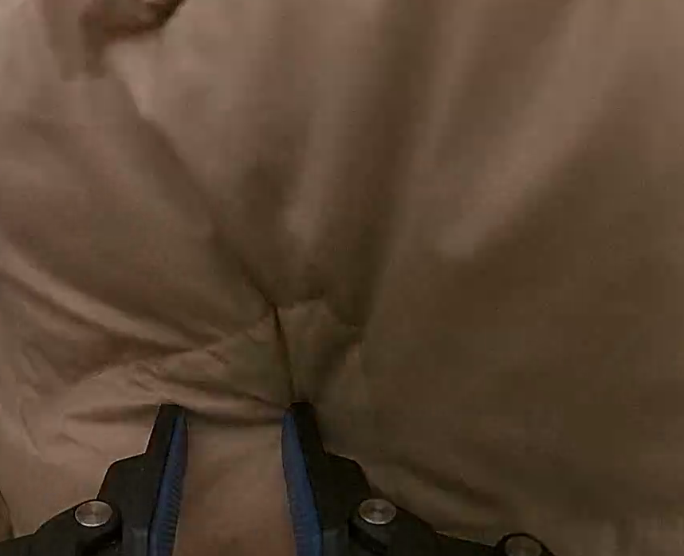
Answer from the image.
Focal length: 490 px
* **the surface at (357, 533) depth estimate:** 73 millimetres
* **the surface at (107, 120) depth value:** 97 millimetres
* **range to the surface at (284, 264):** 100 millimetres
